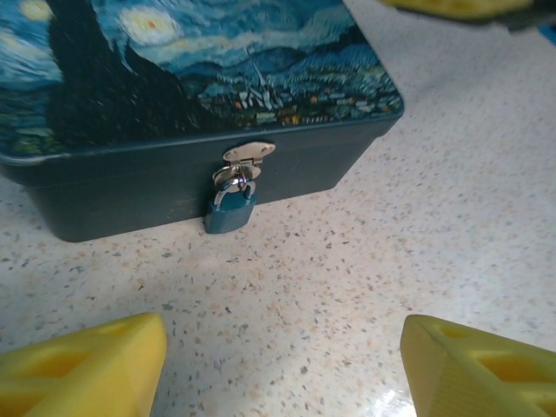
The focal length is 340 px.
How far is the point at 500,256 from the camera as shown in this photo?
0.798 feet

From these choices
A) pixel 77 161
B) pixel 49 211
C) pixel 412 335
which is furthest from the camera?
pixel 49 211

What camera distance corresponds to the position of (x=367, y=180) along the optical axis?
0.24 meters

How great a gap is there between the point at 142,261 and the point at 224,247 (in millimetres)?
42

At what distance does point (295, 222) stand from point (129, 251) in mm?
94

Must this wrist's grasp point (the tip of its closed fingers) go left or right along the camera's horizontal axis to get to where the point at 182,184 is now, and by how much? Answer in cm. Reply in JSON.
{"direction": "left", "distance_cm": 4.3}

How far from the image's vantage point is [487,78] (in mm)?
357

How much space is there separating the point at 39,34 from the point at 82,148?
0.171ft

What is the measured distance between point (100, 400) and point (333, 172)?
0.16 metres

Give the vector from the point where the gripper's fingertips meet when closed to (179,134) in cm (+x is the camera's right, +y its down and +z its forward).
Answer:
(-3.6, -6.1, 2.7)

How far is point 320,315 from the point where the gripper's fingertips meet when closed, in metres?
0.10

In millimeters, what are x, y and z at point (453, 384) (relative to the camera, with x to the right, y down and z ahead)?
(35, 35, 67)

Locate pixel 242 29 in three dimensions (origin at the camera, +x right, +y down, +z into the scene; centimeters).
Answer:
(-1.6, -8.3, 15.6)

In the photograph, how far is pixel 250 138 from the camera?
0.433 ft

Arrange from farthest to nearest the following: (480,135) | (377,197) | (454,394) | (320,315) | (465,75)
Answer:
1. (465,75)
2. (480,135)
3. (377,197)
4. (320,315)
5. (454,394)

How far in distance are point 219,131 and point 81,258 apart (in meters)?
0.10

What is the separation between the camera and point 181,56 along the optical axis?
0.14 m

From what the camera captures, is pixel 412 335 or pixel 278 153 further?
pixel 278 153

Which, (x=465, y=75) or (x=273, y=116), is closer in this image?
(x=273, y=116)

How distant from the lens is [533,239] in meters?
0.26

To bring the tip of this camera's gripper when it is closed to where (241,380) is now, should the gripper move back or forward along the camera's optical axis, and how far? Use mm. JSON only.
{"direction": "forward", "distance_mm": 65}

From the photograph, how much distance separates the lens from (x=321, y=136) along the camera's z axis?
15.0cm

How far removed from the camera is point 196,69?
0.14m

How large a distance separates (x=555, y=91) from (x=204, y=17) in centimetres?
43.1

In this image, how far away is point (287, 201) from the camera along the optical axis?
0.21 m

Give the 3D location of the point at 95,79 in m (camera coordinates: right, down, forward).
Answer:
(-0.065, -0.046, 0.120)

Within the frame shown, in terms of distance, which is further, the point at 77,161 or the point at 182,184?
the point at 182,184
